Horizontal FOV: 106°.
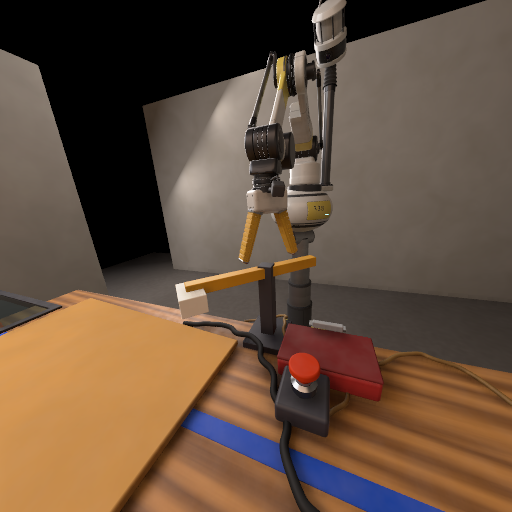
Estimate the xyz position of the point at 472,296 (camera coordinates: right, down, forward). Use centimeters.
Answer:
(238.6, 44.6, 211.4)

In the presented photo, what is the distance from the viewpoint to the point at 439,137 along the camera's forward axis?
1.843 m

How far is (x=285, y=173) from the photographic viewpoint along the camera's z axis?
242.7 centimetres

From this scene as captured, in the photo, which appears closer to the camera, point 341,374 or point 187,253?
point 341,374

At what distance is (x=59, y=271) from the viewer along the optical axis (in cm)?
171.3

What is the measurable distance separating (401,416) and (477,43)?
288.4cm

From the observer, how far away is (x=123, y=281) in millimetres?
3161

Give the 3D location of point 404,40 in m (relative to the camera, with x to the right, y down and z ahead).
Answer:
(1.348, -1.956, 1.741)

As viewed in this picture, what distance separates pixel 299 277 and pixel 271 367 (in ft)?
2.395

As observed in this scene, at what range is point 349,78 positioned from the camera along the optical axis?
1.949 metres

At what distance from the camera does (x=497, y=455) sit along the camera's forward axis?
1.023 feet

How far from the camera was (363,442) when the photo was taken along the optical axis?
33.7cm

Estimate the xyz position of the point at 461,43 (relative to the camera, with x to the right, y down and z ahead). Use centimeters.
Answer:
(174.8, -180.7, 163.1)

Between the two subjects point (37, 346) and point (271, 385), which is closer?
point (271, 385)

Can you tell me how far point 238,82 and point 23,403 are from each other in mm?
3087

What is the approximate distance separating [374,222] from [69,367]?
8.674 ft

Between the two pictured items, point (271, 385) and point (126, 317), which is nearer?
point (271, 385)

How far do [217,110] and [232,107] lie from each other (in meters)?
0.219

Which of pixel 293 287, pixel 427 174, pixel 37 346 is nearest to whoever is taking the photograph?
pixel 37 346

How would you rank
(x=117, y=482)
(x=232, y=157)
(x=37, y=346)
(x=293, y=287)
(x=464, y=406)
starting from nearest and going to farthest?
(x=117, y=482)
(x=464, y=406)
(x=37, y=346)
(x=293, y=287)
(x=232, y=157)

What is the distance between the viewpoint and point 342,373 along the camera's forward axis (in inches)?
16.00

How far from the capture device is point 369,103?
195.0 cm

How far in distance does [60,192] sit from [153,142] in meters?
1.762
